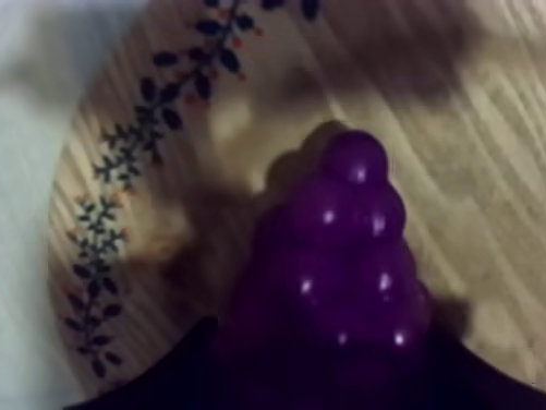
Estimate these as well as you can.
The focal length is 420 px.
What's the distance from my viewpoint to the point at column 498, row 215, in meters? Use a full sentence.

The point at column 498, row 215 appears at a camera distance of 0.136 meters.

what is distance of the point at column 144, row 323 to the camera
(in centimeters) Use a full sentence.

The camera sees the point at column 144, row 323 at a depth of 16.8 centimeters.

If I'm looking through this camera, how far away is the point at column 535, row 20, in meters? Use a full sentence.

The depth of the point at column 535, row 20 is 0.114 meters.

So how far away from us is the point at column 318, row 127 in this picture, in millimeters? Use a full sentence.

The camera sees the point at column 318, row 127 at a depth of 135 millimeters.

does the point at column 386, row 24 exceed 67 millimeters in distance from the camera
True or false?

True.

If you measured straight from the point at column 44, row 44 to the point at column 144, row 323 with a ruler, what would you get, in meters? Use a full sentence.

In the real scene, the point at column 44, row 44 and the point at column 144, row 323 are separated by 0.122 meters, point to point.

